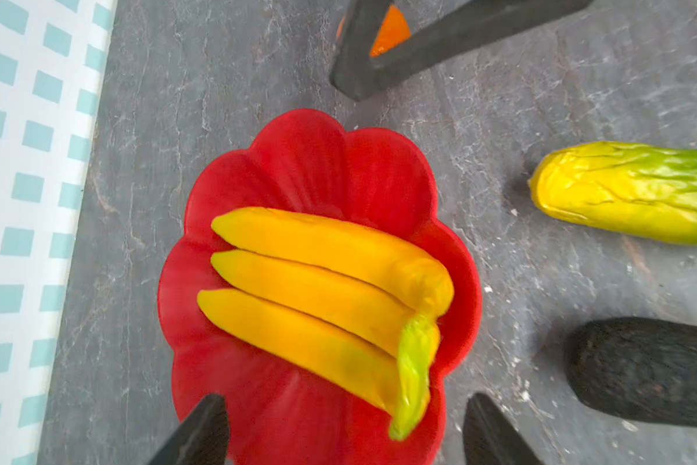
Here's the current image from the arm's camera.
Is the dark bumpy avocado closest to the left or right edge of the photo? Right
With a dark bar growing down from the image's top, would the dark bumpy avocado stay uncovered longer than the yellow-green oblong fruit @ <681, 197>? Yes
